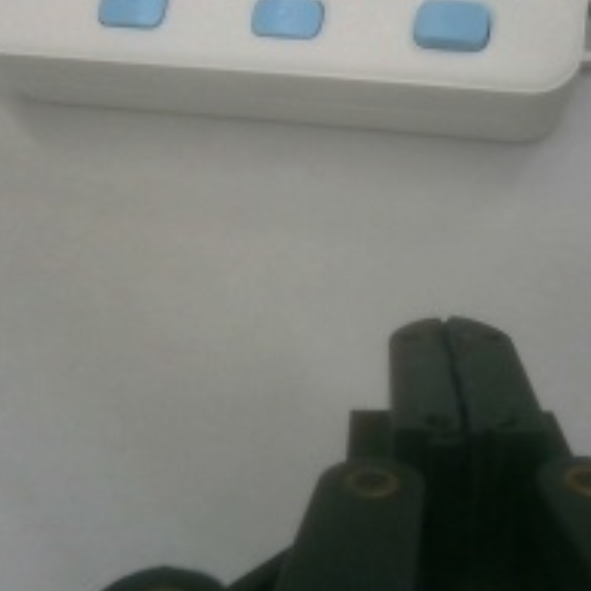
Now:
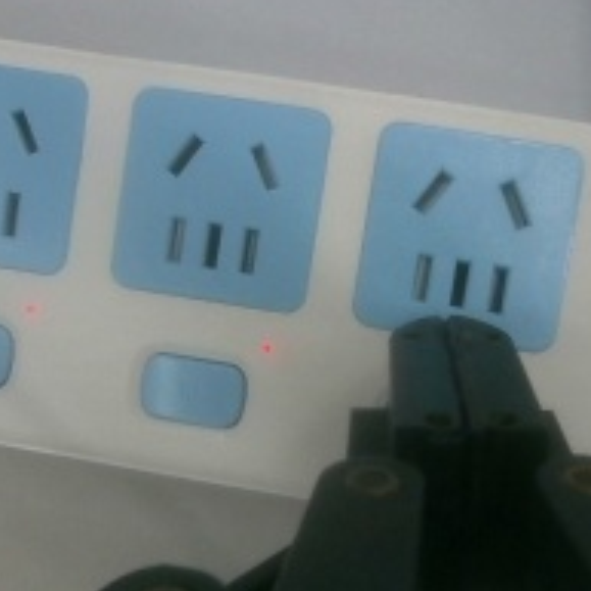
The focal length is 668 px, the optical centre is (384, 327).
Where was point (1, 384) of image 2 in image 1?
[157, 24]
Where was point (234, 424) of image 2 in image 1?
[314, 35]
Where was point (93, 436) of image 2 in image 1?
[217, 51]
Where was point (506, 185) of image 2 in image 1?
out of view
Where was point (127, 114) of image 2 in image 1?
out of view
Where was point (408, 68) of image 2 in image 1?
out of view
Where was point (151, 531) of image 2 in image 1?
[242, 192]
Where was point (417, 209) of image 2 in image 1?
out of view
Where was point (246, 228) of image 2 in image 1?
out of view
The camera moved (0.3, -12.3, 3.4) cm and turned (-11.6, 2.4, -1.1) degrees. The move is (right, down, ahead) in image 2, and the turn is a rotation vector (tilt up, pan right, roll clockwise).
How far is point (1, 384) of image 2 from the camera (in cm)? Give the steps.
Match in image 1: (157, 24)
Lens distortion: small
Corrected for the turn = (157, 24) rotated by (11.6, -2.4, 1.1) degrees = (102, -171)
Parallax in y = -171 - 384 = -555 px
Pixels from centre = -171 - 327 = -498 px
Depth = (focal length · move down - pixels from centre · move ahead) / parallax = (668 · (-12.3) - (-498) · 3.4) / (-555) = (-8216.4 - (-1693.2)) / (-555) = -6523.2 / (-555) = 11.8 cm
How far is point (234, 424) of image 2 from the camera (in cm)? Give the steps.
Match in image 1: (314, 35)
Lens distortion: small
Corrected for the turn = (314, 35) rotated by (11.6, -2.4, 1.1) degrees = (283, -149)
Parallax in y = -149 - 424 = -573 px
Pixels from centre = -149 - 327 = -476 px
Depth = (focal length · move down - pixels from centre · move ahead) / parallax = (668 · (-12.3) - (-476) · 3.4) / (-573) = (-8216.4 - (-1618.4)) / (-573) = -6598 / (-573) = 11.5 cm
